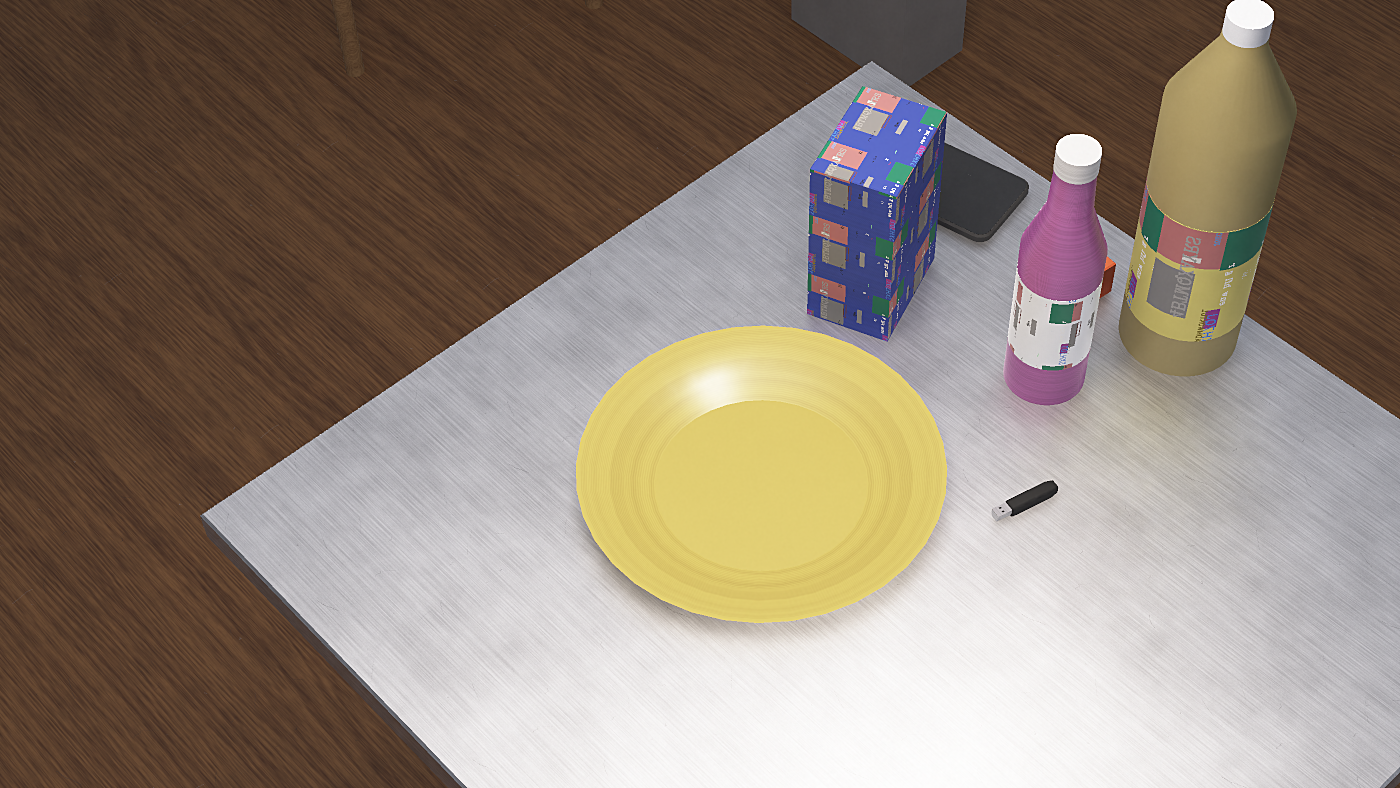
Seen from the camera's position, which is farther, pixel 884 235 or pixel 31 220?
pixel 31 220

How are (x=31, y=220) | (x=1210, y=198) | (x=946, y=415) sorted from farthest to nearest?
1. (x=31, y=220)
2. (x=946, y=415)
3. (x=1210, y=198)

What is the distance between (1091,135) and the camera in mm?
3050

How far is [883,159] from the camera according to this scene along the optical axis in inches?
59.05

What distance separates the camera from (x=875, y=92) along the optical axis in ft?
5.06

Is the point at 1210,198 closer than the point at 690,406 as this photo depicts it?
Yes

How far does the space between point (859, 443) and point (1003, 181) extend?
11.30 inches

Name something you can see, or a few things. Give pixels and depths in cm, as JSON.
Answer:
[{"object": "box", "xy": [874, 212], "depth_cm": 150.0}, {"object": "plate", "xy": [761, 474], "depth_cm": 151.9}]

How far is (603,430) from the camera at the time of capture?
1528 millimetres

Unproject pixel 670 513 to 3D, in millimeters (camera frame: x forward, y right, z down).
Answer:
(1500, -21, 84)

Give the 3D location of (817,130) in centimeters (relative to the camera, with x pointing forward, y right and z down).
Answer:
(174.4, 9.6, -21.6)

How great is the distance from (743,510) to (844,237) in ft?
0.69

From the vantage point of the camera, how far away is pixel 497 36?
3.22m

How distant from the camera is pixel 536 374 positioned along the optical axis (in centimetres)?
158.8

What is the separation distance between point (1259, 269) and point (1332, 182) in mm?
206

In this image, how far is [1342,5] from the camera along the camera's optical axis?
10.534 feet

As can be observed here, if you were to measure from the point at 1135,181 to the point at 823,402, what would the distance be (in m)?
1.56

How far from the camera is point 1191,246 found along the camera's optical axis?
4.810ft
